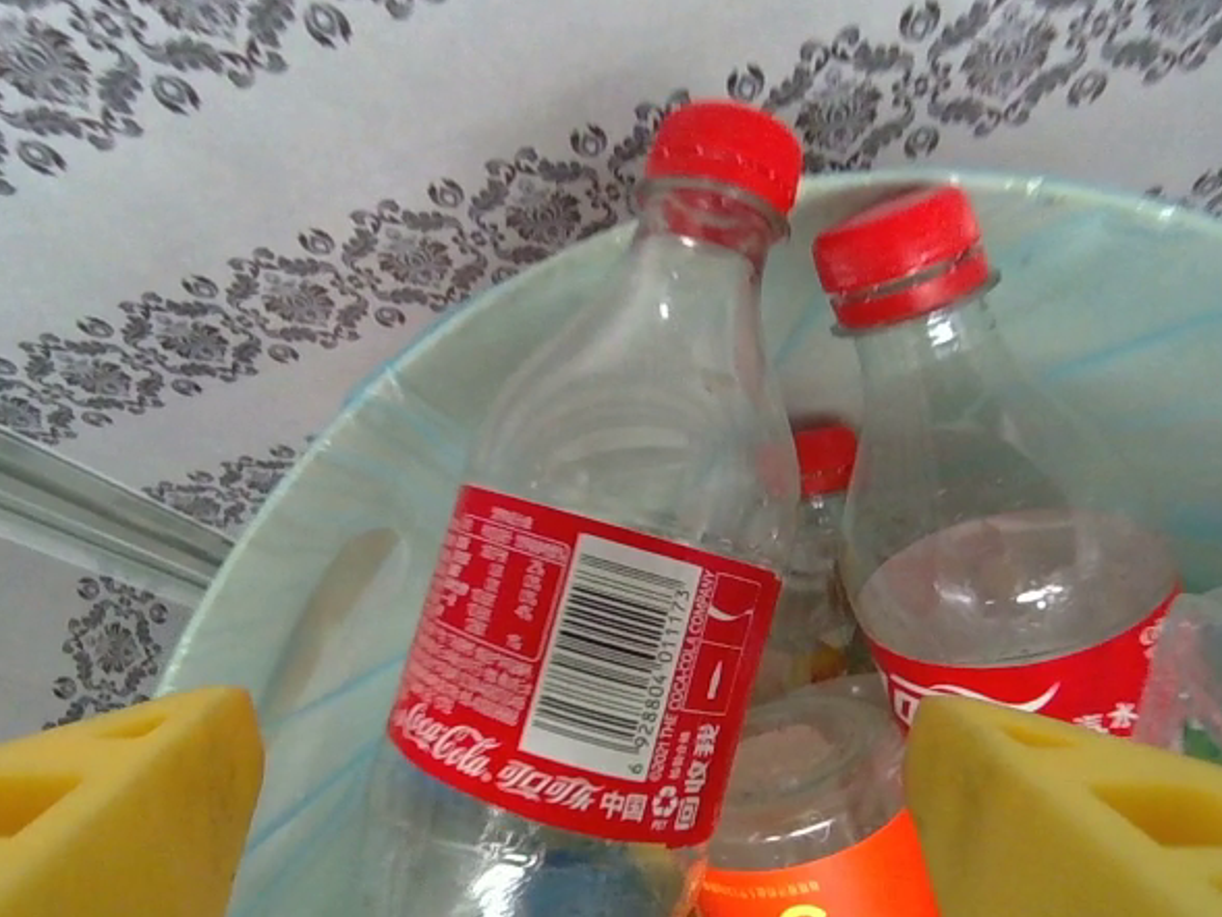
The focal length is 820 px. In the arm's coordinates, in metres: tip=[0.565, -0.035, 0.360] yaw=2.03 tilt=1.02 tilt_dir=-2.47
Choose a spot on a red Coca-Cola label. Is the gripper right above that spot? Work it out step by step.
Red Coca-Cola label: pixel (1090, 687)
Going straight down, the gripper lands at: (668, 781)
Gap right in the image ≈ 0.071 m
Gap up in the image ≈ 0.017 m
Image right, in the arm's axes = (cos(yaw), sin(yaw)) = (cos(2.03), sin(2.03)) = (-0.443, 0.896)
Image up, in the arm's axes = (-sin(yaw), cos(yaw)) = (-0.896, -0.443)
Move = gap right × image right + gap up × image up = 0.071 × (-0.443, 0.896) + 0.017 × (-0.896, -0.443) = (-0.047, 0.056) m
Goal = tip + move = (0.565, -0.035) + (-0.047, 0.056) = (0.518, 0.021) m
Distance to move = √((-0.047)² + 0.056²) = 0.073 m
Lined up (within 0.02 m)? 0.073 ≥ 0.02, so no
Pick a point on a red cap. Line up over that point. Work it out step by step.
Red cap: pixel (895, 262)
Going straight down, the gripper lands at: (668, 781)
Gap right in the image ≈ 0.050 m
Gap up in the image ≈ 0.088 m
Image right, in the arm's axes = (cos(yaw), sin(yaw)) = (cos(2.03), sin(2.03)) = (-0.443, 0.896)
Image up, in the arm's axes = (-sin(yaw), cos(yaw)) = (-0.896, -0.443)
Move = gap right × image right + gap up × image up = 0.050 × (-0.443, 0.896) + 0.088 × (-0.896, -0.443) = (-0.101, 0.006) m
Goal = tip + move = (0.565, -0.035) + (-0.101, 0.006) = (0.464, -0.029) m
Distance to move = √((-0.101)² + 0.006²) = 0.101 m
Lined up before moving (within 0.02 m)? 0.101 ≥ 0.02, so no
